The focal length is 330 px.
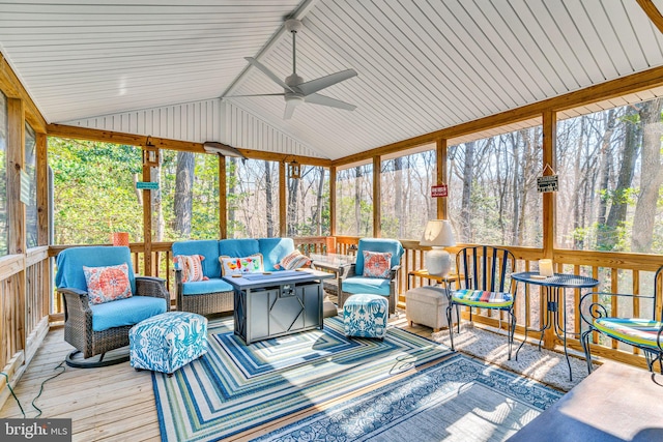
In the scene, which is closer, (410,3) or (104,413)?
(104,413)

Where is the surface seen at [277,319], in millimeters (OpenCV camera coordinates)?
(-621, 1125, 3762)

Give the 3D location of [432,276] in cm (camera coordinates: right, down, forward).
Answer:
(127, 70, 414)

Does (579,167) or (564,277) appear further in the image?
(579,167)

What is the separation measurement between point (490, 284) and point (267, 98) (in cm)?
423

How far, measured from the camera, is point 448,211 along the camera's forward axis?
15.4 feet

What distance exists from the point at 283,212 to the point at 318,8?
11.7ft

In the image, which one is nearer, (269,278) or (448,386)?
(448,386)

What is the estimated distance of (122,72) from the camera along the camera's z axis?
3439mm

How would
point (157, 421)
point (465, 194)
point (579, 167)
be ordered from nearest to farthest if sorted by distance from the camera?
point (157, 421)
point (579, 167)
point (465, 194)

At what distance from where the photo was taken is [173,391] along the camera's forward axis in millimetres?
2600

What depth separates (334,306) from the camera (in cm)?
482

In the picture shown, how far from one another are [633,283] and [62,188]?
8.08 metres

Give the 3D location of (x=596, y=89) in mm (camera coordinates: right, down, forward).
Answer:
(2566, -1275, 3191)

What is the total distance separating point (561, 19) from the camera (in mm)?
2686

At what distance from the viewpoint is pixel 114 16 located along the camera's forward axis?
243 cm

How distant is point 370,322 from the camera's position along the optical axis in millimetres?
3645

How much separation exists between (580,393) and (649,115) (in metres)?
3.64

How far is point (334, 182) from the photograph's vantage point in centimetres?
684

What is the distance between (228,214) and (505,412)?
492 centimetres

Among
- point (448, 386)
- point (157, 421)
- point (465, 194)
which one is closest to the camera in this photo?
point (157, 421)

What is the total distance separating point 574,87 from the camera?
10.8 feet

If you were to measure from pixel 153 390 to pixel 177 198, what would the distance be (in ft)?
13.5
